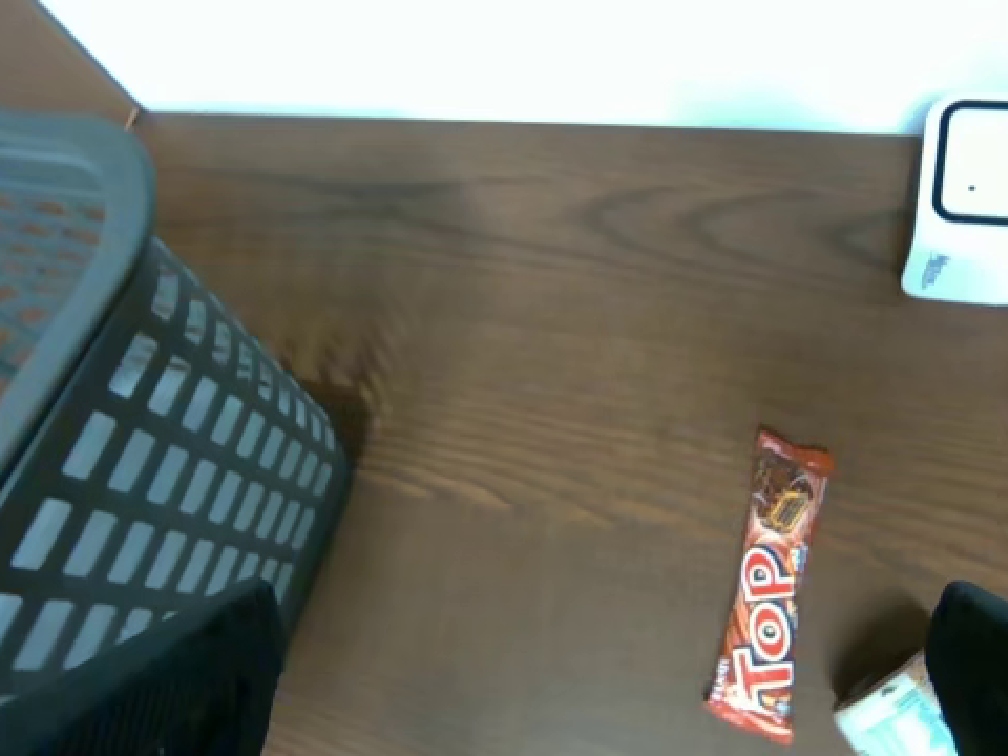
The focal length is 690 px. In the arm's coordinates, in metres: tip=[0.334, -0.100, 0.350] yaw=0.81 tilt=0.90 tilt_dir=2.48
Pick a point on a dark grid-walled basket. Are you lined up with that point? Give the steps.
Dark grid-walled basket: at (135, 460)
Spot straight below the gripper: (667, 682)
Offset right in the picture ≈ -0.220 m
Offset up in the picture ≈ 0.082 m
Picture right, in the arm's axes = (cos(yaw), sin(yaw)) = (cos(0.81), sin(0.81)) = (0.689, 0.724)
Picture up, in the arm's axes = (-sin(yaw), cos(yaw)) = (-0.724, 0.689)
Move = offset right * picture right + offset up * picture up = -0.220 * (0.689, 0.724) + 0.082 * (-0.724, 0.689) = (-0.211, -0.103) m
New position = tip + move = (0.334, -0.100) + (-0.211, -0.103) = (0.123, -0.203) m
Length of the move = sqrt((-0.211)^2 + (-0.103)^2) = 0.235 m
Lined up (within 0.02 m)? 0.235 >= 0.02, so no
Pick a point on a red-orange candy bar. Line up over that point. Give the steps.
Red-orange candy bar: at (754, 668)
Spot straight below the gripper: (667, 682)
Offset right in the picture ≈ 0.052 m
Offset up in the picture ≈ 0.007 m
Picture right, in the arm's axes = (cos(yaw), sin(yaw)) = (cos(0.81), sin(0.81)) = (0.689, 0.724)
Picture up, in the arm's axes = (-sin(yaw), cos(yaw)) = (-0.724, 0.689)
Move = offset right * picture right + offset up * picture up = 0.052 * (0.689, 0.724) + 0.007 * (-0.724, 0.689) = (0.031, 0.042) m
New position = tip + move = (0.334, -0.100) + (0.031, 0.042) = (0.365, -0.058) m
Length of the move = sqrt(0.031^2 + 0.042^2) = 0.052 m
Lined up before the move (within 0.02 m)? 0.052 >= 0.02, so no
